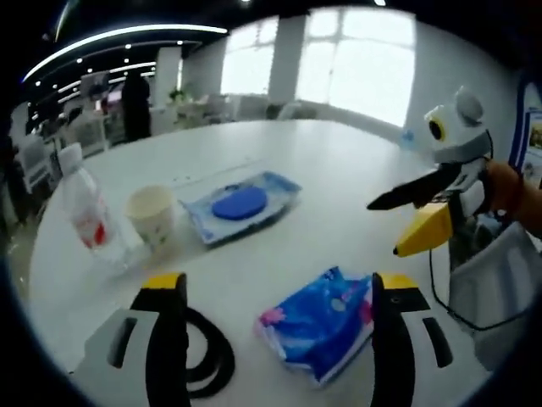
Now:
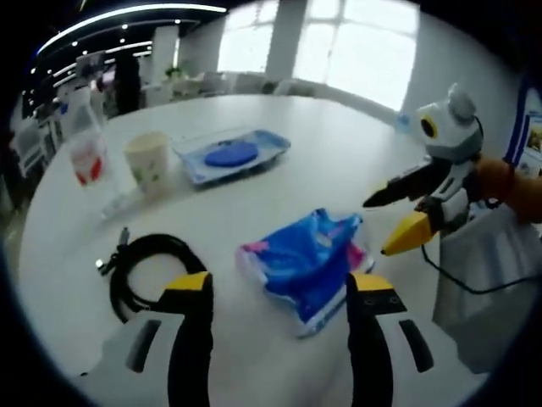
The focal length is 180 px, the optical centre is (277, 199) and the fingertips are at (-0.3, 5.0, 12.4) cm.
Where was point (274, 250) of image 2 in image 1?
[291, 320]
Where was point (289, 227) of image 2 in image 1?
[303, 291]
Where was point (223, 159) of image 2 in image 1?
[232, 212]
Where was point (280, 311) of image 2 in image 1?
[298, 378]
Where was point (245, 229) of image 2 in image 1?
[259, 294]
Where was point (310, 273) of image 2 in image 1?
[326, 342]
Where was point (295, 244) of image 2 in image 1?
[310, 311]
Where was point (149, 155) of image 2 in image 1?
[154, 220]
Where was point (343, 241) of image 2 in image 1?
[356, 304]
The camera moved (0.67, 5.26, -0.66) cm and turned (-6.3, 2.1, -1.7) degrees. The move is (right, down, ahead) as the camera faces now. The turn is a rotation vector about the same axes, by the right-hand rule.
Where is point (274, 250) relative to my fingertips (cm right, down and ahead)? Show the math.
Match in image 1: (291, 320)
Lens distortion: too large to triangulate
Estimated depth ≈ 16.7 cm
Right of the camera ≈ -0.3 cm
Down from the camera ≈ 4.9 cm
Offset = (right, down, depth) - fingertips = (-0.3, 4.9, 16.7) - (-0.3, 5.0, 12.4) = (0.0, -0.1, 4.3) cm
Is that point where the fingertips would close? no
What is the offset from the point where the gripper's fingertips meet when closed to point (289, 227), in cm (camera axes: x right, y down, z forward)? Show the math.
Match in image 1: (303, 291)
Lens distortion: too large to triangulate
Estimated depth ≈ 20.0 cm
Right of the camera = (x - centre x) · depth / focal length = (289 - 277) · 20.0 / 180 = 1.3 cm
Down from the camera = (y - centre y) · depth / focal length = (227 - 199) · 20.0 / 180 = 3.1 cm
Offset = (right, down, depth) - fingertips = (1.3, 3.1, 20.0) - (-0.3, 5.0, 12.4) = (1.6, -1.9, 7.6) cm
Is that point where the fingertips would close? no
